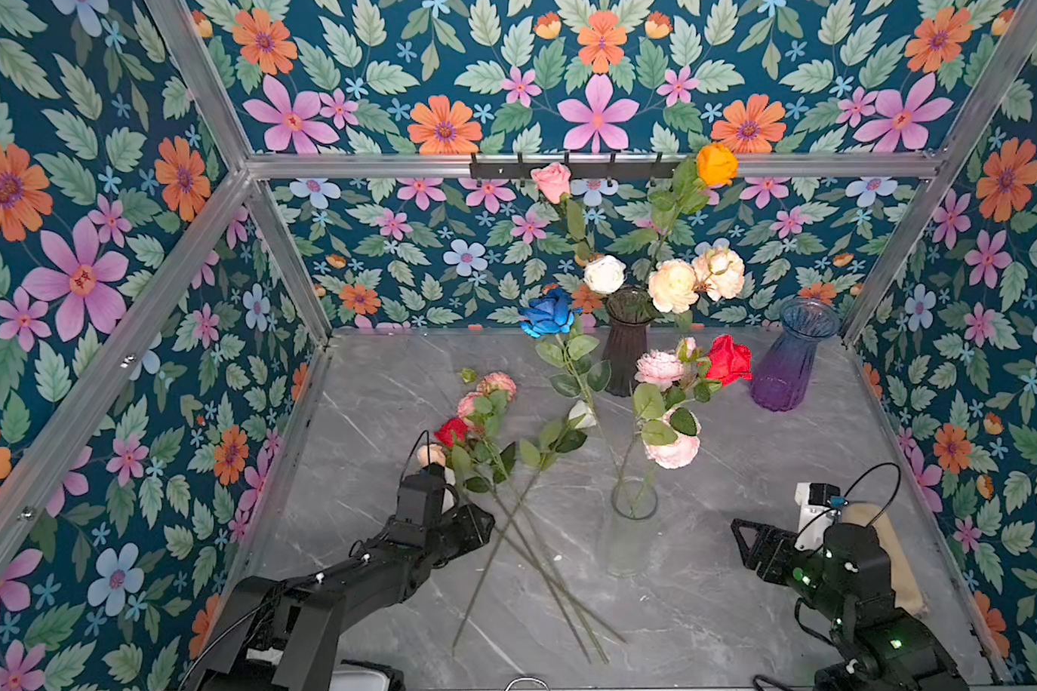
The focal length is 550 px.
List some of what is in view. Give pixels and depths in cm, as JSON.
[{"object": "cream double-bloom flower stem", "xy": [675, 284], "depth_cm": 77.6}, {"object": "pink rose stem", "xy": [552, 180], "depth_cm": 84.5}, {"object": "red rose stem", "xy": [729, 361], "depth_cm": 59.5}, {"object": "clear glass cup", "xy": [634, 504], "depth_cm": 78.9}, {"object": "pink double carnation stem", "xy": [669, 432], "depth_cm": 64.0}, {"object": "cream white rose stem", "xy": [570, 431], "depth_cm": 102.7}]
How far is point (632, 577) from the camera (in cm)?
88.1
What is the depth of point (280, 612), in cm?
48.5
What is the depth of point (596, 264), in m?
0.723
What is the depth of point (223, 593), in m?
0.916
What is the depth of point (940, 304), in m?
0.988
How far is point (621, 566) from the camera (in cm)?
88.6
